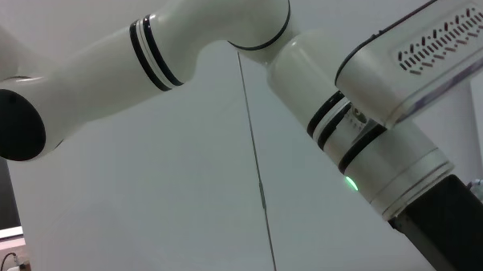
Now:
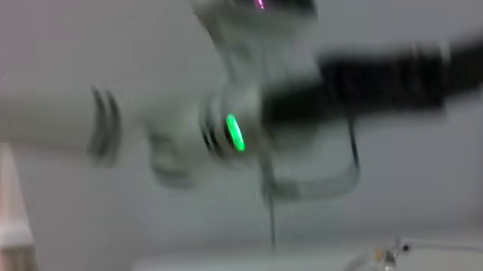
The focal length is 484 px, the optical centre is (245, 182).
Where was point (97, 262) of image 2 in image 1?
out of view
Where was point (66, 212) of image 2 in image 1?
out of view
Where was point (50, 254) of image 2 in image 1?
out of view
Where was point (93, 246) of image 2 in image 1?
out of view
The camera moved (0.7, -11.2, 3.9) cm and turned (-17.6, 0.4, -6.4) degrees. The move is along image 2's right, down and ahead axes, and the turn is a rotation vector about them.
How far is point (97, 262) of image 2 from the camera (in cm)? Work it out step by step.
Same point in image 1: out of view, so can't triangulate
Depth by eye ≈ 75.7 cm
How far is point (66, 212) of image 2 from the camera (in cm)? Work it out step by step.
Same point in image 1: out of view, so can't triangulate
Depth by eye ≈ 72.4 cm
